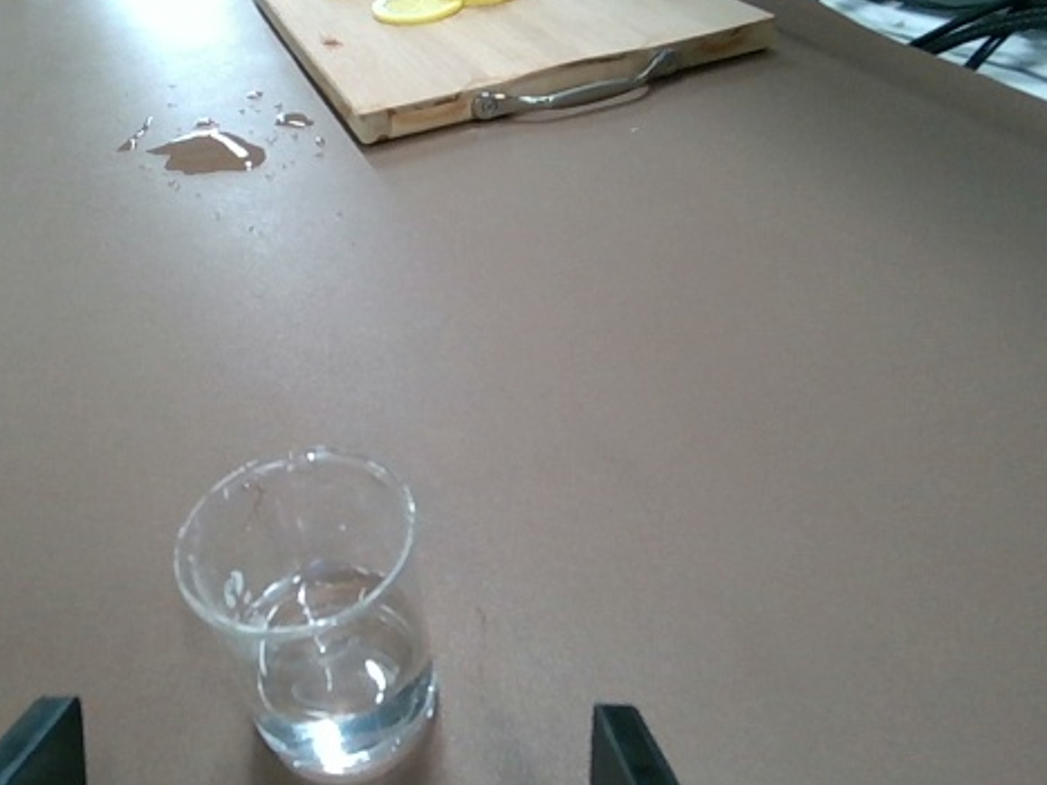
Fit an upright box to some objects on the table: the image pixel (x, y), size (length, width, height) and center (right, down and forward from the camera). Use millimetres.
clear glass cup: [301, 564]; [77, 52, 45]; [-51, 46, 201] mm

